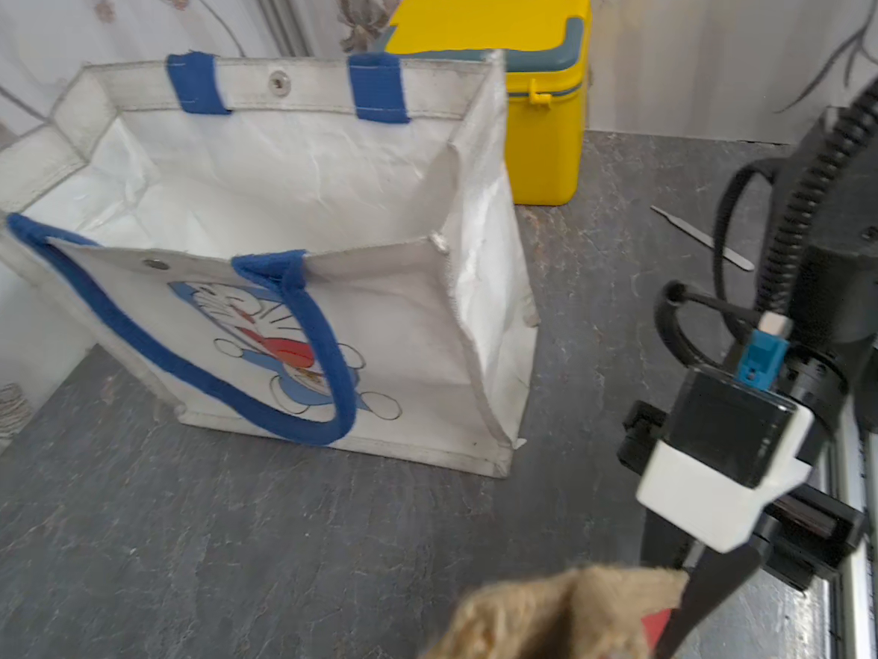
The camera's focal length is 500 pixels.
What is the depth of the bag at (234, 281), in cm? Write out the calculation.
Physical span ≈ 26.8 cm
Opposite edges: (234, 59), (234, 431)
Apparent span = 431 − 59 = 372 px
Distance from the camera = focal length × physical span ÷ apparent span = 500 × 26.8 ÷ 372 = 36.0 cm
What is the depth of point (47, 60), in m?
0.488
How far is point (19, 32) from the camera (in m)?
0.465
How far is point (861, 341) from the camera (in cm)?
20.7
